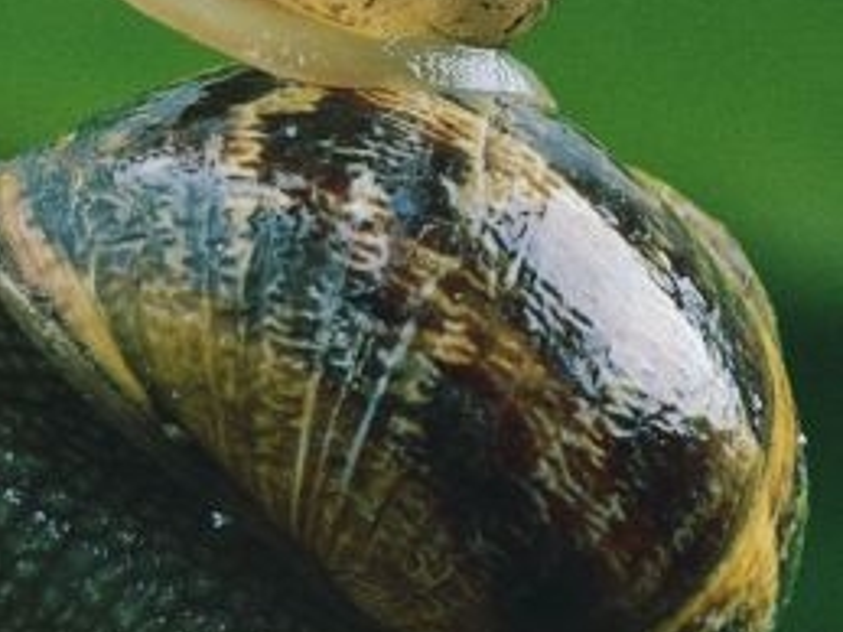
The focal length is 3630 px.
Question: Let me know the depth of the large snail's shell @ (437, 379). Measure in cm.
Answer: 12.3 centimeters

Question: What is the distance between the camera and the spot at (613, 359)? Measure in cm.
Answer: 12.4 centimeters

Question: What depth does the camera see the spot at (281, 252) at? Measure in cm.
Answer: 12.5 centimeters

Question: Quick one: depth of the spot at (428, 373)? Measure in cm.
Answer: 12.3 centimeters

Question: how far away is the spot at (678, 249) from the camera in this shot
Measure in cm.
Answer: 12.8 centimeters

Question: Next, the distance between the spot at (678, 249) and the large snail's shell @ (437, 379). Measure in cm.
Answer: 1.1 centimeters

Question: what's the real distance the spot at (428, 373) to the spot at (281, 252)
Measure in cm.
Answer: 0.7 centimeters

